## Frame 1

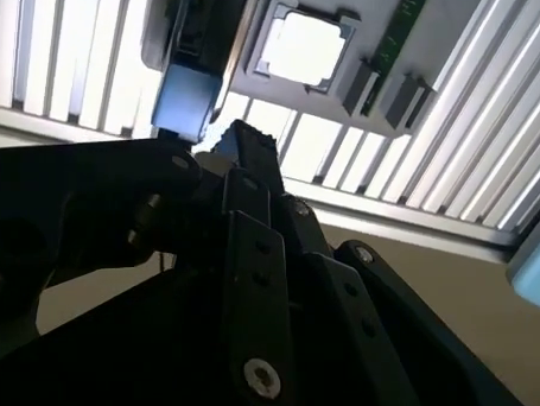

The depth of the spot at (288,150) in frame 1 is 368 millimetres.
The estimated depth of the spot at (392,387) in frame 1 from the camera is 75 millimetres.
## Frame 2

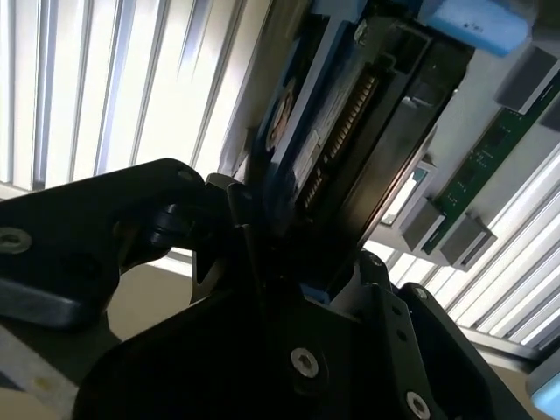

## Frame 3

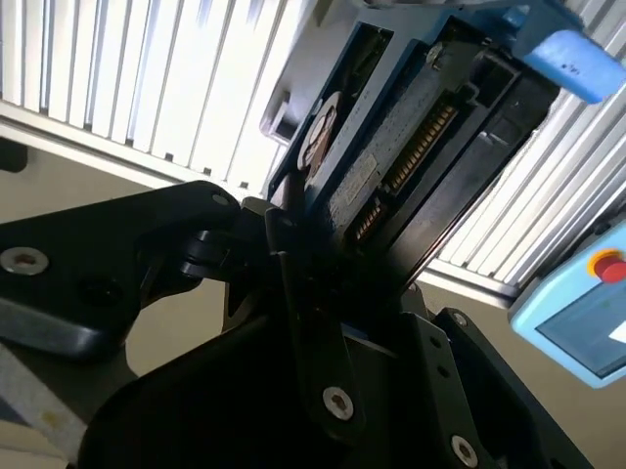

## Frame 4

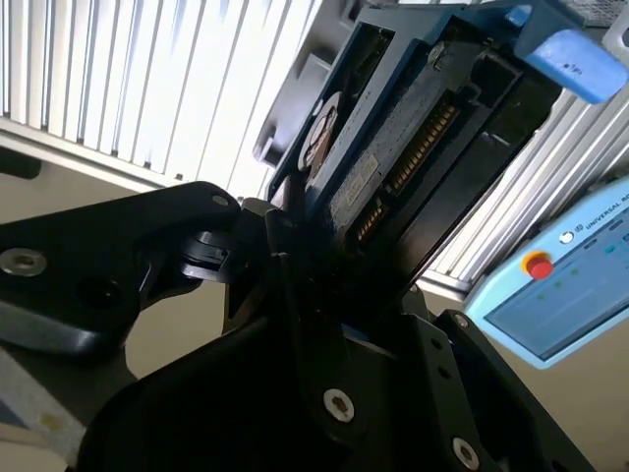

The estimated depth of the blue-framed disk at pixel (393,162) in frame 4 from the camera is 104 millimetres.
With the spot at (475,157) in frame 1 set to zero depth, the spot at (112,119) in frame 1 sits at -56 millimetres.
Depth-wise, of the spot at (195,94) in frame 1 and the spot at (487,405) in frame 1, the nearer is the spot at (487,405) in frame 1.
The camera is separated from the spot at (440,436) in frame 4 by 70 millimetres.
